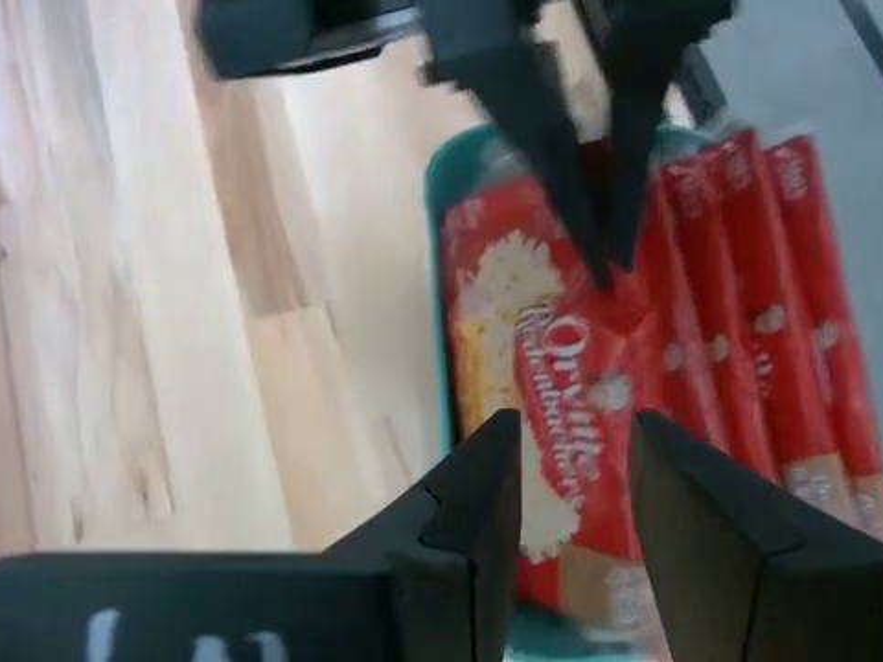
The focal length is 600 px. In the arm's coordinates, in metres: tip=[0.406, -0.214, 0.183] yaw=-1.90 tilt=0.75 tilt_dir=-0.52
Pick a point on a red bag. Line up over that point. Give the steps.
Red bag: at (814, 479)
Where the gripper would land: (476, 518)
Offset right in the picture: about 0.101 m
Offset up in the picture: about 0.006 m
Picture right, in the arm's axes = (cos(yaw), sin(yaw)) = (cos(-1.90), sin(-1.90)) = (-0.323, -0.946)
Picture up, in the arm's axes = (-sin(yaw), cos(yaw)) = (0.946, -0.323)
Move = offset right * picture right + offset up * picture up = 0.101 * (-0.323, -0.946) + 0.006 * (0.946, -0.323) = (-0.027, -0.097) m
Goal = tip + move = (0.406, -0.214) + (-0.027, -0.097) = (0.379, -0.311) m
Distance to move = sqrt((-0.027)^2 + (-0.097)^2) = 0.101 m
Lined up before moving (within 0.02 m)? 0.101 >= 0.02, so no
